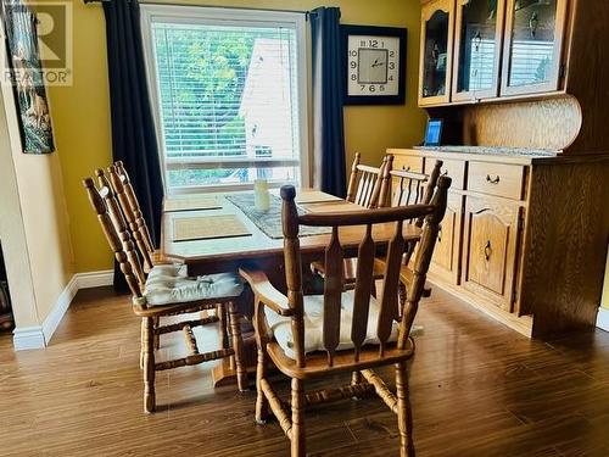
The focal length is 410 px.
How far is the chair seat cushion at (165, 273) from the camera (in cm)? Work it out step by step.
Edge pixels: (148, 273), (187, 270)
Physical size ≈ 19.2 cm
Apparent size = √((187 − 148)² + (273 − 270)²) = 39 px
Distance = focal length × physical size ÷ apparent size = 410 × 19.2 ÷ 39 = 201.8 cm
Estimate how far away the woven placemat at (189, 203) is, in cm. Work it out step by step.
Edge pixels: (163, 204), (220, 201)
Physical size ≈ 32.9 cm
Apparent size = √((220 − 163)² + (204 − 201)²) = 57 px
Distance = focal length × physical size ÷ apparent size = 410 × 32.9 ÷ 57 = 236.6 cm
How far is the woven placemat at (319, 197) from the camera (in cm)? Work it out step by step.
Edge pixels: (295, 199), (343, 199)
Physical size ≈ 28.5 cm
Apparent size = 343 − 295 = 48 px
Distance = focal length × physical size ÷ apparent size = 410 × 28.5 ÷ 48 = 243.4 cm
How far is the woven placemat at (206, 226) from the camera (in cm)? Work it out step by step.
Edge pixels: (171, 230), (244, 224)
Physical size ≈ 31.8 cm
Apparent size = √((244 − 171)² + (230 − 224)²) = 73 px
Distance = focal length × physical size ÷ apparent size = 410 × 31.8 ÷ 73 = 178.6 cm
